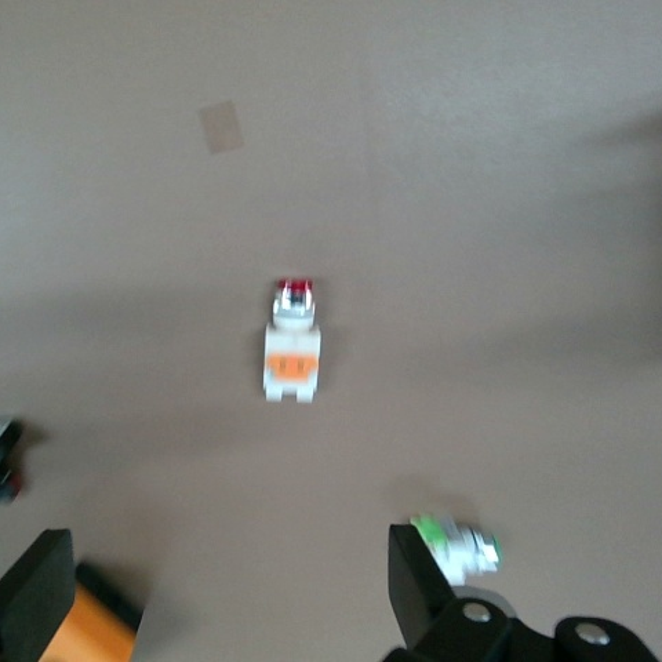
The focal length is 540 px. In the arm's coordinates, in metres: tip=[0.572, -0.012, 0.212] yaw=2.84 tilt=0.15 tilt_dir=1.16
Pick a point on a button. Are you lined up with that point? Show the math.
Button: pixel (291, 352)
Where the gripper would land: (258, 348)
Offset right in the image ≈ 0.023 m
Offset up in the image ≈ 0.003 m
Image right, in the arm's axes = (cos(yaw), sin(yaw)) = (cos(2.84), sin(2.84)) = (-0.955, 0.297)
Image up, in the arm's axes = (-sin(yaw), cos(yaw)) = (-0.297, -0.955)
Move = offset right × image right + offset up × image up = 0.023 × (-0.955, 0.297) + 0.003 × (-0.297, -0.955) = (-0.023, 0.004) m
Goal = tip + move = (0.572, -0.012) + (-0.023, 0.004) = (0.549, -0.008) m
Distance to move = √((-0.023)² + 0.004²) = 0.023 m
Lined up (within 0.02 m)? 0.023 ≥ 0.02, so no
